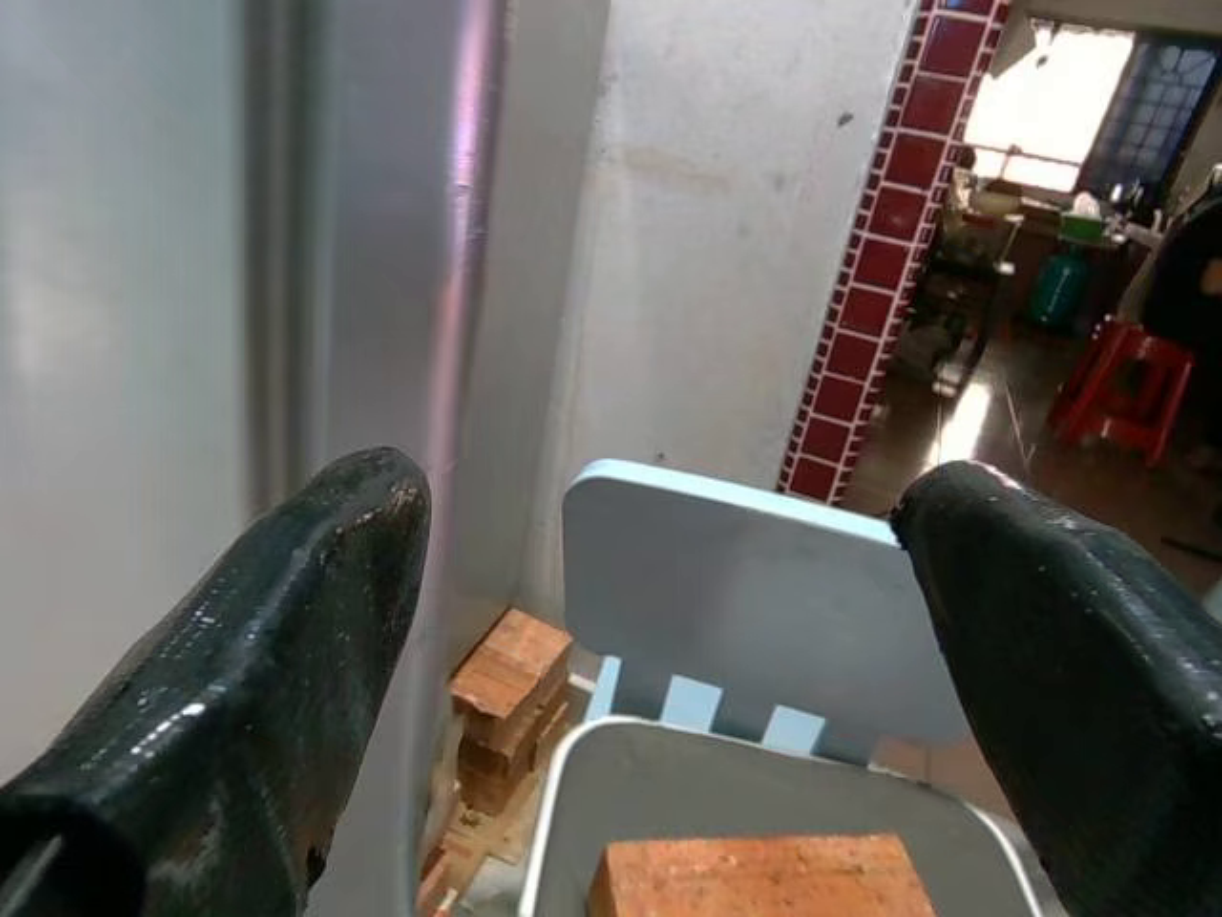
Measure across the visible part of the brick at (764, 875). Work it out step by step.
Actual span ~ 20.8 cm
Edges: (596, 875), (917, 875)
Span in pixels = 917 - 596 = 321 px
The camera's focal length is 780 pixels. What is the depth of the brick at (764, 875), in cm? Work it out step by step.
Distance = focal length * actual span / span in pixels = 780 * 20.8 / 321 = 50.5 cm
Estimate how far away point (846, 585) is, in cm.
58.2
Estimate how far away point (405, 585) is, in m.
0.09
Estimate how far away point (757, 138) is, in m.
0.86
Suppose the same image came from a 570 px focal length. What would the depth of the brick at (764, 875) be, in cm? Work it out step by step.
Distance = focal length * actual span / span in pixels = 570 * 20.8 / 321 = 36.9 cm
